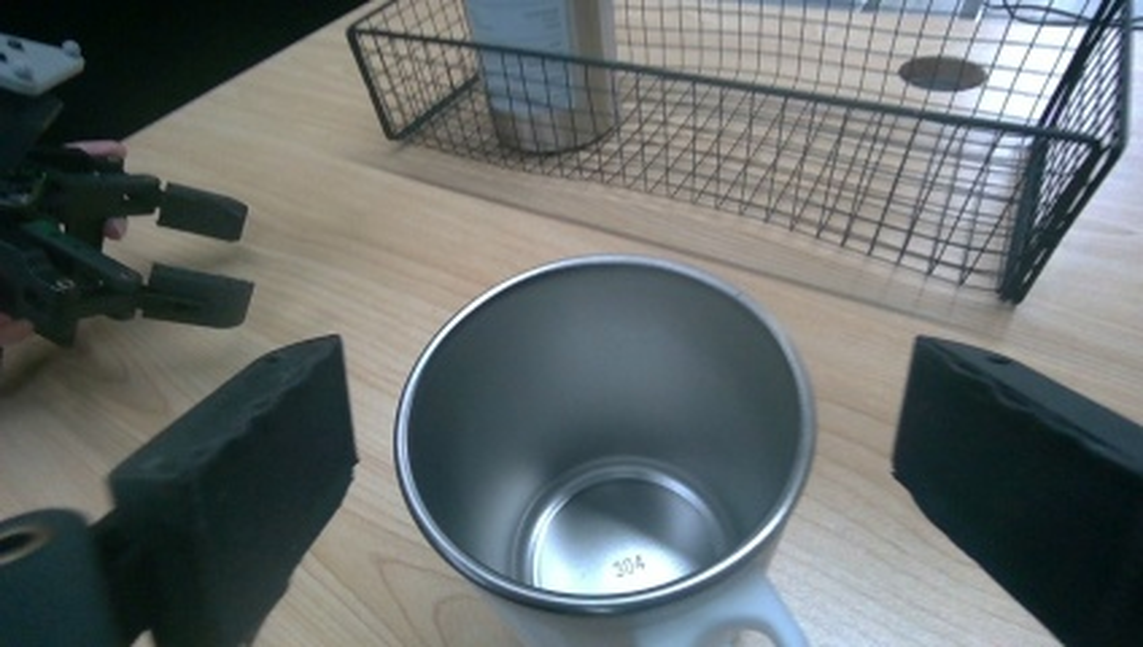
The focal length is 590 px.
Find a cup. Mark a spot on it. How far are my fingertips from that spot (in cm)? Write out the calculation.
Where the fingertips would meet: pixel (616, 357), depth ≈ 11.2 cm
Cup: pixel (605, 451), depth ≈ 19.7 cm
Ahead = object depth - fingertip depth = 19.7 - 11.2 = 8.5 cm
Right of the fingertips ≈ 0.3 cm
Down from the fingertips ≈ 3.7 cm
Distance = sqrt(ahead^2 + right^2 + down^2) = sqrt(8.5^2 + 0.3^2 + 3.7^2) = 9.3 cm
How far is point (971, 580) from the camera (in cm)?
18.0
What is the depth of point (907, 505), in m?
0.198
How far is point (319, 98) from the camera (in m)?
0.485
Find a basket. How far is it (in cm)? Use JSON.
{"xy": [923, 184], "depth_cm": 30.3}
